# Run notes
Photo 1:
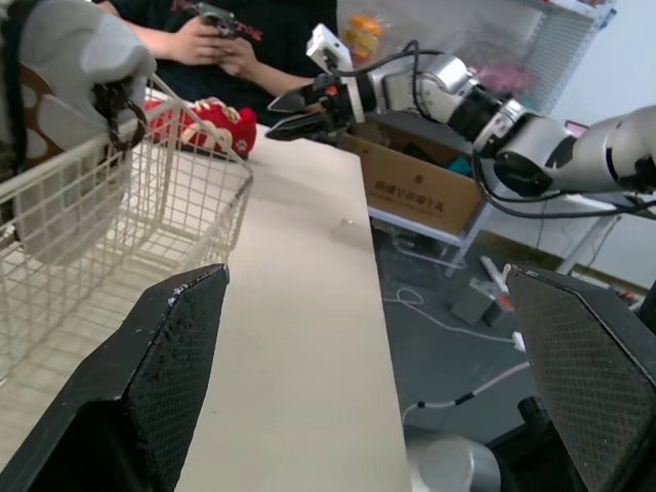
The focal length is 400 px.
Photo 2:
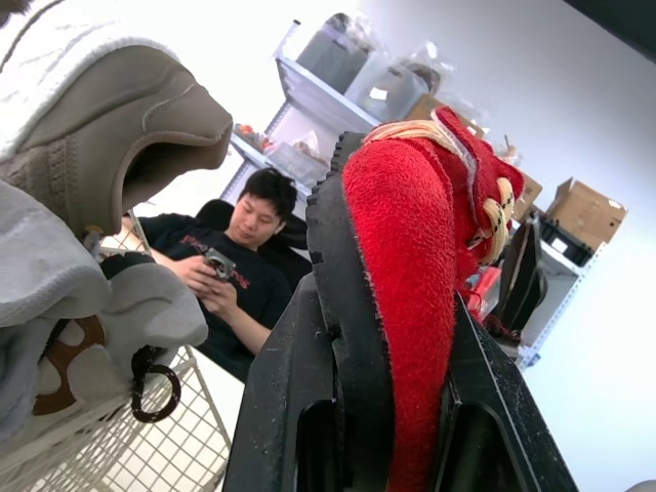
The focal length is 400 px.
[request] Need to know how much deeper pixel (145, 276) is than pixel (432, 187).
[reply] Approx. 6.1 in
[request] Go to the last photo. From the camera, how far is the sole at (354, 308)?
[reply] Approx. 2.4 in
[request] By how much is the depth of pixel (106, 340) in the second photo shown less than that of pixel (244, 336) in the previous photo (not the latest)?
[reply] 4.9 in
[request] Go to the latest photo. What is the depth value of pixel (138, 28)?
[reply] Approx. 8.7 in
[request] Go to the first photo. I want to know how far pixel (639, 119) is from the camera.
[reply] Approx. 13.7 in
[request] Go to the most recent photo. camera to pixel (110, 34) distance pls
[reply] Approx. 8.0 in
